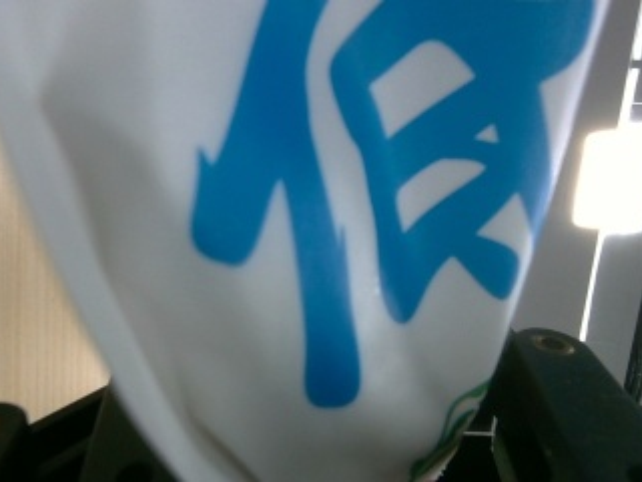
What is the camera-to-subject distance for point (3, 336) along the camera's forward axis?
0.195 m

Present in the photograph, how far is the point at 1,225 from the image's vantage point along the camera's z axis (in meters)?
0.183

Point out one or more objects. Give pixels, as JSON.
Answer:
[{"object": "bag", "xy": [293, 201]}]

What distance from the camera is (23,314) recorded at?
0.681 feet

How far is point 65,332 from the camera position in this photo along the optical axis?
25.2 centimetres

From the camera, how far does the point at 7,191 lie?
7.23 inches

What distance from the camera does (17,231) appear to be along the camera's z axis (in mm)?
195
